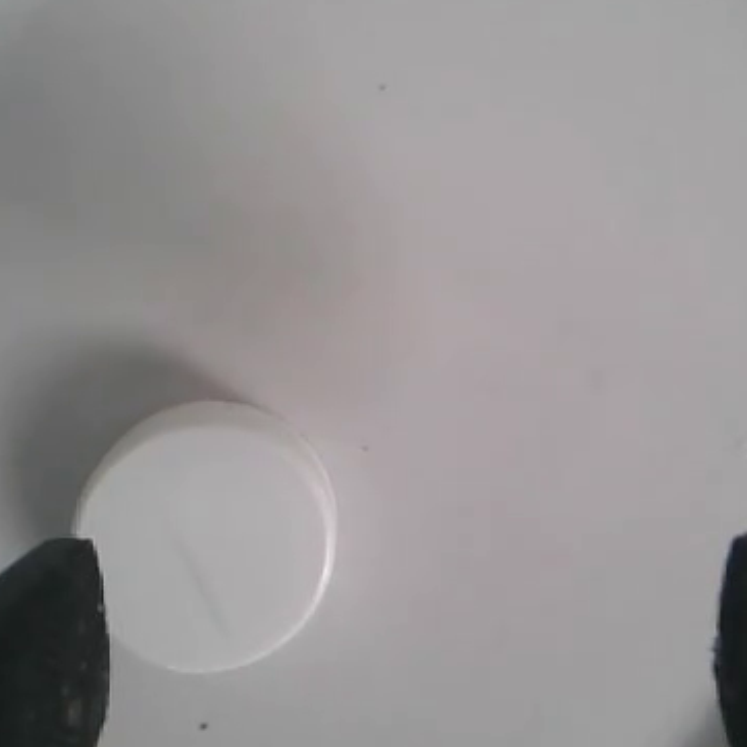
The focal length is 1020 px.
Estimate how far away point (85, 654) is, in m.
0.113
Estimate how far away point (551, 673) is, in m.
0.174
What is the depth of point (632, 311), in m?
0.169
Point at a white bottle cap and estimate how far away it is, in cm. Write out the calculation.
Pixel: (207, 512)
Endpoints: (167, 412), (258, 659)
Span in pixels = sqrt((258 - 167)^2 + (659 - 412)^2) = 263 px
Actual span: about 4.0 cm
Distance = focal length * actual span / span in pixels = 1020 * 4.0 / 263 = 15.5 cm
